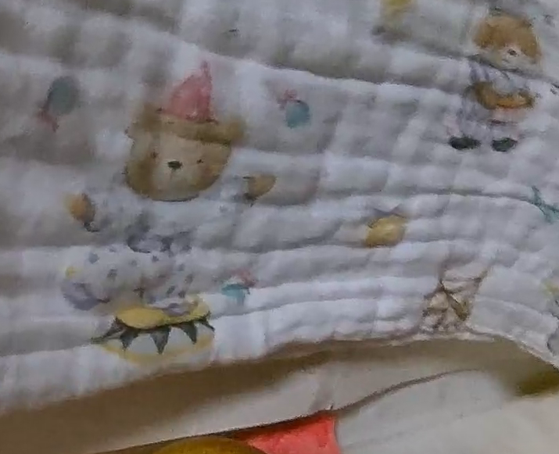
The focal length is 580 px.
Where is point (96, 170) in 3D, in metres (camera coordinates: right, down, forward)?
(-0.040, -0.014, 0.125)

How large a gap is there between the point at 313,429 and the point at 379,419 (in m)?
0.041

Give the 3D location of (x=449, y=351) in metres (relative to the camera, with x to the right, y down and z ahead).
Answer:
(0.082, 0.055, 0.263)

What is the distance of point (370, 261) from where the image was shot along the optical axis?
0.628 feet

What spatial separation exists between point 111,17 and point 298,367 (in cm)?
14.1

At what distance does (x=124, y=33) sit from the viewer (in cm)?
12.1

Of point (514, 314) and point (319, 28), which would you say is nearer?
point (319, 28)

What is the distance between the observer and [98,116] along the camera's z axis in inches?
4.83

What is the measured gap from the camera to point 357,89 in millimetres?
167

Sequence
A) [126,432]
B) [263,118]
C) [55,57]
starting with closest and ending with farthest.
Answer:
[55,57] < [263,118] < [126,432]

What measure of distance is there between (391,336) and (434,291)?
0.078 ft

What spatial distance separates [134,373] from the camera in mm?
140

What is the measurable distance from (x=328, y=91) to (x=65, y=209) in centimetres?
8.0

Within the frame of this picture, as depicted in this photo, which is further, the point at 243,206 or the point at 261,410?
the point at 261,410

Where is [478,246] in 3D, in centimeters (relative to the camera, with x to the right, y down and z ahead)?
(7.7, 0.5, 21.6)

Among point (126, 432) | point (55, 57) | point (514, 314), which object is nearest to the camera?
point (55, 57)

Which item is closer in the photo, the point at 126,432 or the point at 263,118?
the point at 263,118

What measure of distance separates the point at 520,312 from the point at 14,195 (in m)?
0.208

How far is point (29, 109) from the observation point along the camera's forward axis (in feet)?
0.357

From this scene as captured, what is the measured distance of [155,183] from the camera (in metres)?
0.139

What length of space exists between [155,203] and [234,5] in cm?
5.4

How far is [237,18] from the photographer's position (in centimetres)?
13.8

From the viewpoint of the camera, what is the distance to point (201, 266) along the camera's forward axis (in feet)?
0.505
